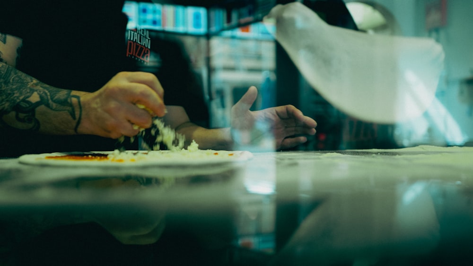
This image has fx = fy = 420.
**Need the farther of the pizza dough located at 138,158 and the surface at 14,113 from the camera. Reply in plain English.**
The surface at 14,113 is the more distant one.

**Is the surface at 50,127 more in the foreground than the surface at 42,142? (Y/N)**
Y

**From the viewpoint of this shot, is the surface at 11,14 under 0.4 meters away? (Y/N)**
N

